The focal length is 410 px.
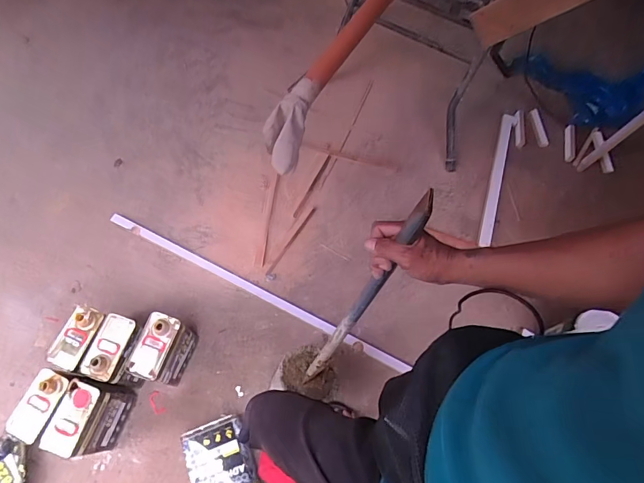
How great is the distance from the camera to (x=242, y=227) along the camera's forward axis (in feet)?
4.906

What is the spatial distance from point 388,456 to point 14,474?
1.222 m

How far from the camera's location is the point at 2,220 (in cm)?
149.5

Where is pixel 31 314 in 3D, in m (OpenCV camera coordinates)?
(-0.996, 0.248, 1.332)

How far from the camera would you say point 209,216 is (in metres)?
1.503

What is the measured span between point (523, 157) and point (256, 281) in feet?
3.902

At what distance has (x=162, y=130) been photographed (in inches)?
66.06

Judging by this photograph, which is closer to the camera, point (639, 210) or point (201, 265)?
point (201, 265)

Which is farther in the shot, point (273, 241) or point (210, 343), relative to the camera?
point (273, 241)

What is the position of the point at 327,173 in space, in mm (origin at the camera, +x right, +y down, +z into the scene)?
(18, -268, 1630)

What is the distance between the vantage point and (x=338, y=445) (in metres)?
0.522

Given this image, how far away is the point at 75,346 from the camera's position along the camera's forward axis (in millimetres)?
1050

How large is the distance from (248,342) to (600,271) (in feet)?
3.464

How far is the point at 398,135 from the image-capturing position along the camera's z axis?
1.699m

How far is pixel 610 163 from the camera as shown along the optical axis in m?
1.718

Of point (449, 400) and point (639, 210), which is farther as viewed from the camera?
point (639, 210)

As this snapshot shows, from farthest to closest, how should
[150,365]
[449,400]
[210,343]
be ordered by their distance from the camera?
[210,343]
[150,365]
[449,400]

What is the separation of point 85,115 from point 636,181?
2268 mm

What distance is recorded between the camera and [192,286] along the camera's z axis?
138.5 cm

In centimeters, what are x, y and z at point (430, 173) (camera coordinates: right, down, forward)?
(42.9, -27.3, 167.5)

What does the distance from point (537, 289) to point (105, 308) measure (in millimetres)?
1330

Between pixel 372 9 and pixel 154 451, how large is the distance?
53.60 inches

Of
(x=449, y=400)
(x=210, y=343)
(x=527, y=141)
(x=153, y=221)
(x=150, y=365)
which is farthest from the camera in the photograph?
(x=527, y=141)
